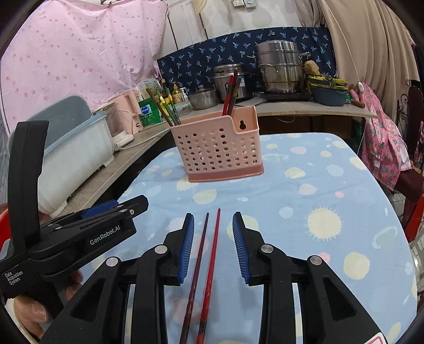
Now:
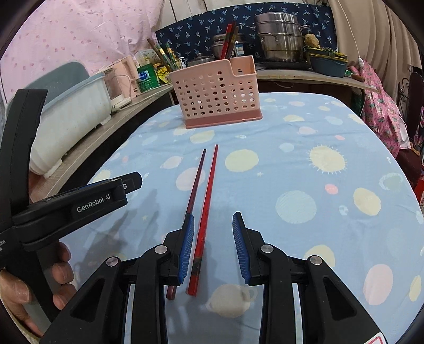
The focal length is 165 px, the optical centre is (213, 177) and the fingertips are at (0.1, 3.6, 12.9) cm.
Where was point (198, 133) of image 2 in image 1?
[201, 191]
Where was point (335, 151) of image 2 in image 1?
[333, 213]
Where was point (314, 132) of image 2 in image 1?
[314, 192]
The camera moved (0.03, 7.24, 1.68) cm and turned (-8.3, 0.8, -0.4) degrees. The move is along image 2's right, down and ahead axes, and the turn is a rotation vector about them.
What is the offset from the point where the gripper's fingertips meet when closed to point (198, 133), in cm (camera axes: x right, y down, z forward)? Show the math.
Same point in image 1: (201, 191)
Lens distortion: small
With the camera's turn undone = (201, 191) rotated by (8.3, -0.8, 0.4) degrees = (199, 167)
Shift in y = 167 - 133 = 34 px
Pixels from centre = 167 - 177 = -10 px
Depth = (focal length × move down - pixels from centre × move ahead) / shift = (165 × 7.24 - (-10) × 1.68) / 34 = (1194.6 - (-16.8)) / 34 = 1211.4 / 34 = 35.6 cm
Right of the camera ≈ -3.3 cm
Down from the camera ≈ -9.9 cm
Offset = (right, down, depth) - fingertips = (-3.3, -9.9, 35.6) - (0.1, 3.6, 12.9) = (-3.4, -13.5, 22.7) cm
Would the fingertips close on that exact spot? no
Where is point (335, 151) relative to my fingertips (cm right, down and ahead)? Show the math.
Same point in image 1: (333, 213)
Lens distortion: too large to triangulate
Depth ≈ 21.3 cm
Right of the camera ≈ 20.1 cm
Down from the camera ≈ -4.3 cm
Offset = (right, down, depth) - fingertips = (20.1, -4.3, 21.3) - (0.1, 3.6, 12.9) = (20.0, -7.9, 8.4) cm
Would the fingertips close on that exact spot? no
